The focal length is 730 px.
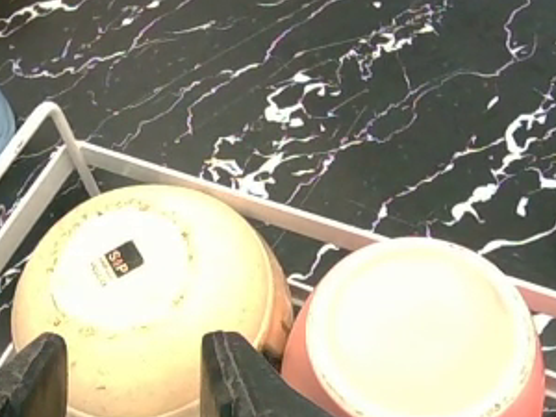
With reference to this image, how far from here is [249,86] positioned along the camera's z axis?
1.471ft

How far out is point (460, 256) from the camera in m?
0.206

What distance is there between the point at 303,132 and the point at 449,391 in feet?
0.843

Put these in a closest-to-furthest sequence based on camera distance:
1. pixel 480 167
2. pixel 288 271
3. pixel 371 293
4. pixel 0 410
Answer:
pixel 0 410, pixel 371 293, pixel 288 271, pixel 480 167

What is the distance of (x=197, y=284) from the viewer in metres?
0.224

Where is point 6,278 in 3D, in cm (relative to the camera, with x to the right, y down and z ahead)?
(-15.0, 3.9, 38.6)

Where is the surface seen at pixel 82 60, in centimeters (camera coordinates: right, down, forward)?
(-12.9, -9.7, 47.5)

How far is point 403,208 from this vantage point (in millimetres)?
392

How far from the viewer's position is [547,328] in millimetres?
350

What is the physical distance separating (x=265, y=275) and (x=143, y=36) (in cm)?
28.5

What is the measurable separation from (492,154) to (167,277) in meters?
0.237

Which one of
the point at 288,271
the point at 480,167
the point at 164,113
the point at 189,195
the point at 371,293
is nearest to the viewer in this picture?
the point at 371,293

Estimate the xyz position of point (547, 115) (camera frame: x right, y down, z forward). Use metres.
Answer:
(0.142, -0.049, 0.417)

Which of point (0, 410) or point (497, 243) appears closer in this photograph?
point (0, 410)

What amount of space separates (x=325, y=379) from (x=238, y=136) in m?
0.256

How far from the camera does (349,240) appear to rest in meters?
0.263

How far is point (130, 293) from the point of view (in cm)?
22.3

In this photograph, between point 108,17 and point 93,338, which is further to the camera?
point 108,17

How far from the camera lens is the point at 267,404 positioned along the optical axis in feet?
0.321

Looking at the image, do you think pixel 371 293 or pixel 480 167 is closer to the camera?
pixel 371 293

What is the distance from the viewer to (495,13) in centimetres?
46.2

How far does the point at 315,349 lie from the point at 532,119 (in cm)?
27.0

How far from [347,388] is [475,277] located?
1.83 inches
